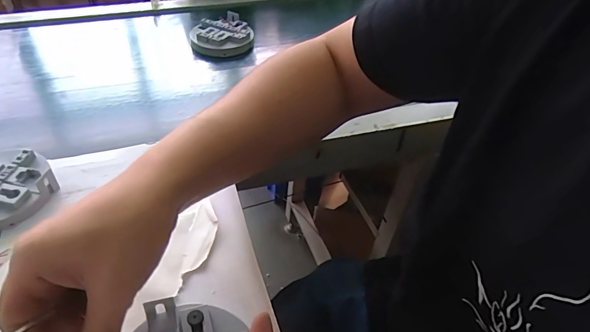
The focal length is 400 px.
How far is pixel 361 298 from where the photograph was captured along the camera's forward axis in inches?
17.33

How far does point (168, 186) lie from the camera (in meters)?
0.239

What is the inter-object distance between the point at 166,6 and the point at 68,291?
0.673m

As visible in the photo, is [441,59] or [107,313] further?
[441,59]

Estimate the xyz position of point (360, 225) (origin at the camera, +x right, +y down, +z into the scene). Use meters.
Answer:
(0.179, 0.170, 1.129)

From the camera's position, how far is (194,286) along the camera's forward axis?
317mm

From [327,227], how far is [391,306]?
2.483 ft

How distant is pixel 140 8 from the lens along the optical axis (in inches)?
29.62

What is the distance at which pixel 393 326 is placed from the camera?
0.361 m

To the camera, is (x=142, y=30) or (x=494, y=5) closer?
(x=494, y=5)

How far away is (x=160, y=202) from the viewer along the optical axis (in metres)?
0.234

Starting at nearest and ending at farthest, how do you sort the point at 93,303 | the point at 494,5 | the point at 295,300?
the point at 93,303 → the point at 494,5 → the point at 295,300

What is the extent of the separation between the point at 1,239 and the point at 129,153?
150mm

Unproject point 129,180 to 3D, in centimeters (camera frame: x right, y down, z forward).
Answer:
(-10.0, 0.9, 22.9)

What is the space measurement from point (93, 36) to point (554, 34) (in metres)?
0.736

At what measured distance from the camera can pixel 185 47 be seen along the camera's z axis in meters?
0.819

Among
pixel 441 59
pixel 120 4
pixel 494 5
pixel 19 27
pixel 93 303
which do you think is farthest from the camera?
pixel 120 4

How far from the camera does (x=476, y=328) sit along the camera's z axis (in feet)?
0.967

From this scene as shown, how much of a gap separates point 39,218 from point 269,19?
1.970 feet

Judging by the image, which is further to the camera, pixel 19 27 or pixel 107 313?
pixel 19 27

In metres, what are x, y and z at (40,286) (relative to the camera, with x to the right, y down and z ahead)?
(-0.143, 0.068, 0.207)

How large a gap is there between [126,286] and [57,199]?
0.693 feet

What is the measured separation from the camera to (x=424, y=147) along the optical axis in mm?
546
